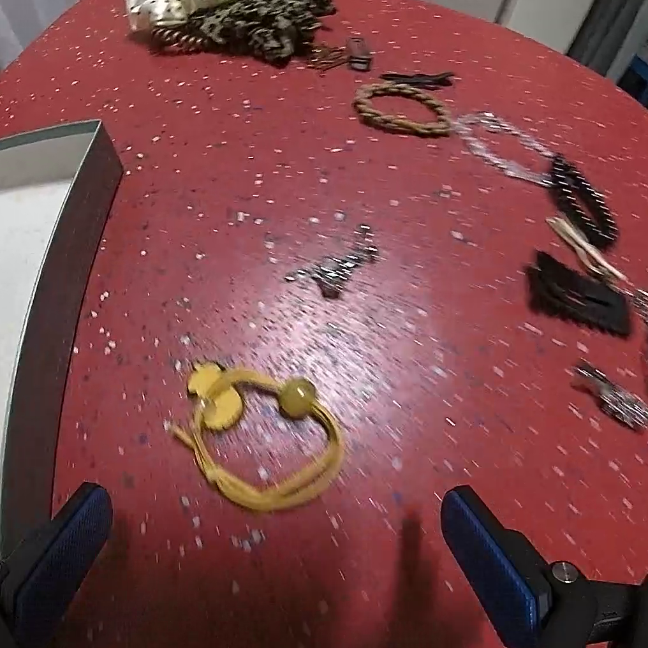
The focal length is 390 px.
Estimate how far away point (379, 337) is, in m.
0.150
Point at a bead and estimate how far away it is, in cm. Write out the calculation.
Pixel: (296, 399)
Edge pixels: (287, 417), (306, 379)
Size in the image = sqrt((306 - 287)^2 + (417 - 379)^2) = 42 px
Physical size: about 1.5 cm
Distance from the camera = focal length * physical size / size in the image = 390 * 1.5 / 42 = 13.9 cm
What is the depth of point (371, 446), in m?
0.140
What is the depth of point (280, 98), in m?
0.188
